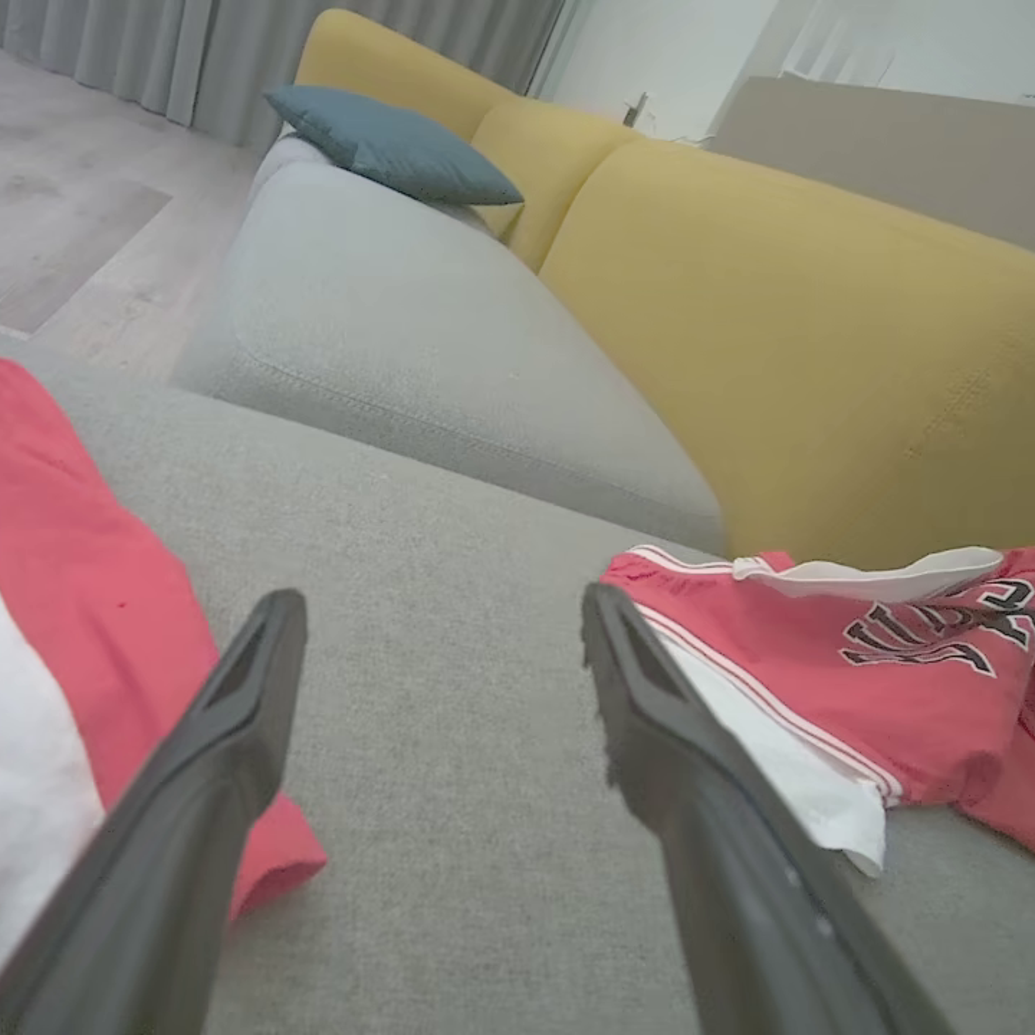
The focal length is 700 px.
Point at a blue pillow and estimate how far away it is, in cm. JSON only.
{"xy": [377, 138], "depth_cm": 149.8}
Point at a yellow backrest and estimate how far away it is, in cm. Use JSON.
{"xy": [907, 385], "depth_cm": 64.3}
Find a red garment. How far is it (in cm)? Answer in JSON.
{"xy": [927, 670], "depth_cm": 34.8}
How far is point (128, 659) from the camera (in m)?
0.191
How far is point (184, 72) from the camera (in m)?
3.066
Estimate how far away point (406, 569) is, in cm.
31.6
